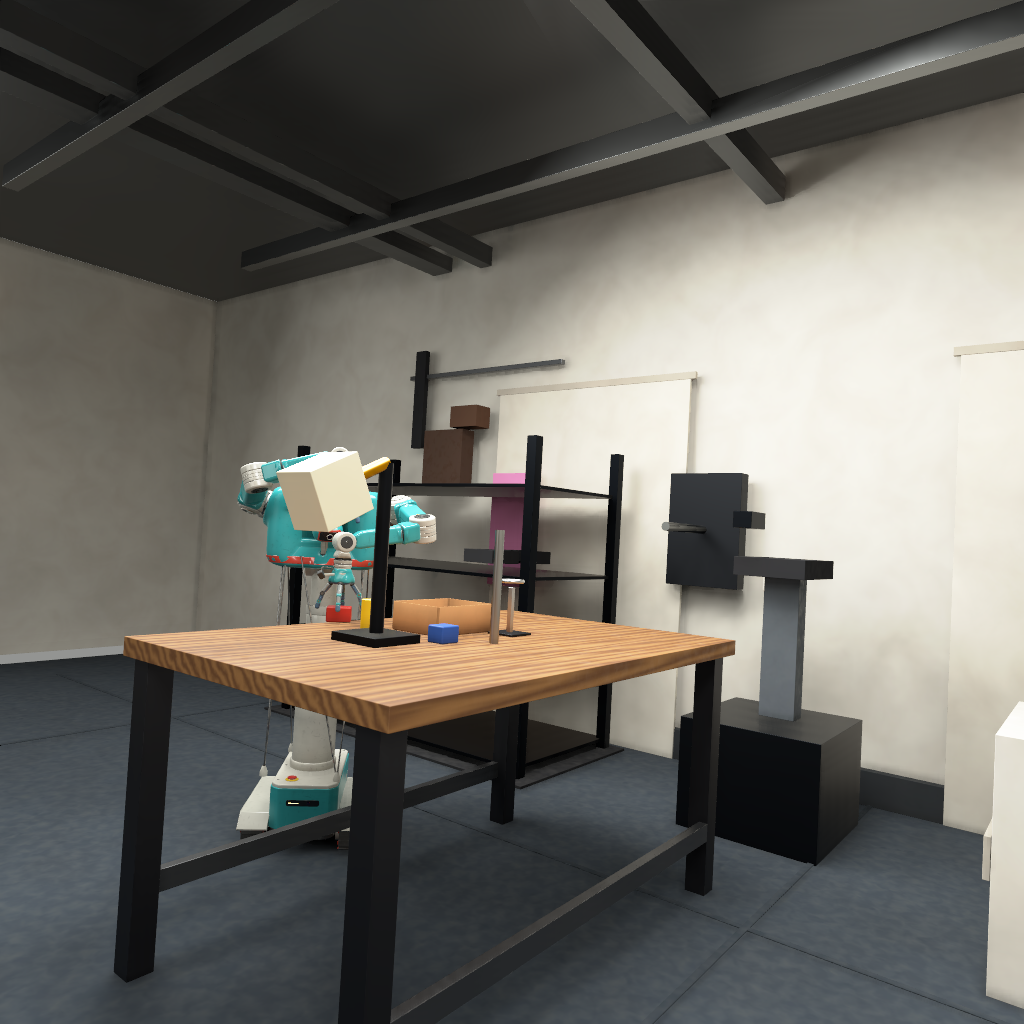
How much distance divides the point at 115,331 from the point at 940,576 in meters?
6.52

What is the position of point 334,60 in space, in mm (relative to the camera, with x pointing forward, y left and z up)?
(3456, 797, 2028)

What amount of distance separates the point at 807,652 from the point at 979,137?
251.7 cm

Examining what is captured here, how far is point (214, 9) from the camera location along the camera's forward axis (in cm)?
315.4

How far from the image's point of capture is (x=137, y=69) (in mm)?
3362

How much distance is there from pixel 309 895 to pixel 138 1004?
25.12 inches

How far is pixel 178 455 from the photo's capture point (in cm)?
714.7

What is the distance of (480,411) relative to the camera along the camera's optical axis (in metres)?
5.03

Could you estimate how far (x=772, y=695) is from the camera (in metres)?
3.29

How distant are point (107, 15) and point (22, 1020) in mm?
3612

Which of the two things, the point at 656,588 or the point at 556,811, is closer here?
the point at 556,811

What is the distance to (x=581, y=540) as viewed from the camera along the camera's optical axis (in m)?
4.62

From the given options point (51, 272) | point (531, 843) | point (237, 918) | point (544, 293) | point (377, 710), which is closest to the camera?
point (377, 710)

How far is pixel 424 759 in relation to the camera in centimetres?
390.3

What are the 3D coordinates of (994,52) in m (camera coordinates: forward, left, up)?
(2.713, -1.702, 1.621)

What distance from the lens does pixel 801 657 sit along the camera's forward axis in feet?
10.80

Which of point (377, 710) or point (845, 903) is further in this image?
point (845, 903)

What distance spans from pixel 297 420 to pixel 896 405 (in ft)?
15.26

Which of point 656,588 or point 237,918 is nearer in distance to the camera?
point 237,918

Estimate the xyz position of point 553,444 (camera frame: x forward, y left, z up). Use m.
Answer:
(4.785, -0.258, 0.420)

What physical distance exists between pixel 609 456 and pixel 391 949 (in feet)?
11.12

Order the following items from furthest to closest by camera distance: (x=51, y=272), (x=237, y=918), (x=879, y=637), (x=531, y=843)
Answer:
(x=51, y=272) → (x=879, y=637) → (x=531, y=843) → (x=237, y=918)

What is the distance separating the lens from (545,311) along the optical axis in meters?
4.97
